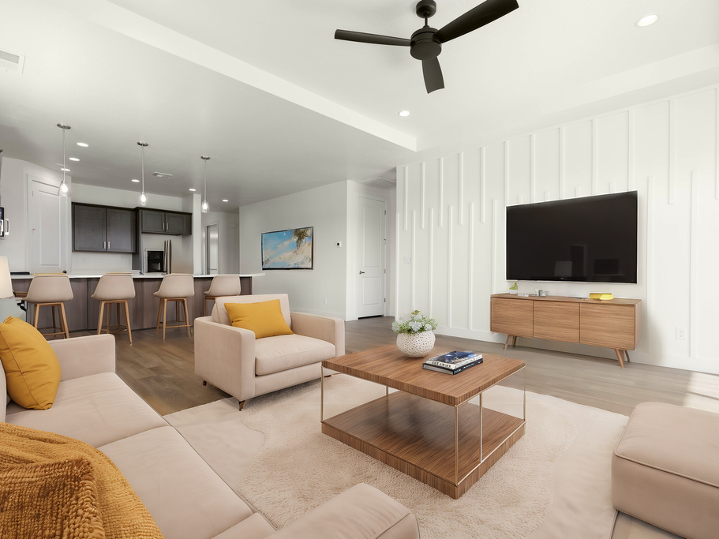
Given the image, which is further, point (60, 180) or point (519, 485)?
point (60, 180)

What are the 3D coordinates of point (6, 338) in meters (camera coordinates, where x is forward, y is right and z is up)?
(1.55, -1.49, -0.29)

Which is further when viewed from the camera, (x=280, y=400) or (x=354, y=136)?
(x=354, y=136)

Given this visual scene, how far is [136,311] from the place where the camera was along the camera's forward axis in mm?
5664

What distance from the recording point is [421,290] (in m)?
5.53

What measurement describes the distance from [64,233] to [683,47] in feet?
28.6

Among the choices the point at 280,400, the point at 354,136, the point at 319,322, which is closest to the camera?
the point at 280,400

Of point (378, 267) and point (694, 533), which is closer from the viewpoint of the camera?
point (694, 533)

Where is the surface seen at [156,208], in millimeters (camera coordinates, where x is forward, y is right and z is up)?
(8146, -4529, 1356)

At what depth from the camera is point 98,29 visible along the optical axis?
2.56 m

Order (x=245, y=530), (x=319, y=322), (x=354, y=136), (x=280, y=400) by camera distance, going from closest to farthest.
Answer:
(x=245, y=530) → (x=280, y=400) → (x=319, y=322) → (x=354, y=136)

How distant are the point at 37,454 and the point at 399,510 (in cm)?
62

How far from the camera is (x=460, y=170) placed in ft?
16.4

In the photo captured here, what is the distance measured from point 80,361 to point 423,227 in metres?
4.43

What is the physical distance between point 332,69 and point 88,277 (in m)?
4.67

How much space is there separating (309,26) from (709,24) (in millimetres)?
3073

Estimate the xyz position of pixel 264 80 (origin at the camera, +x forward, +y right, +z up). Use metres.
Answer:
(3.44, -0.90, 1.78)

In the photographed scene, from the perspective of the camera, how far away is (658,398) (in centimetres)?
270

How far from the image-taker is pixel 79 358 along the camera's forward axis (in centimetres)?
204

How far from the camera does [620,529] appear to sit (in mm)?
1372

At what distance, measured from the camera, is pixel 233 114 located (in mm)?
3945

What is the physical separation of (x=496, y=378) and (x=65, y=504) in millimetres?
1776

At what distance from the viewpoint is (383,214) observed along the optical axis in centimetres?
760
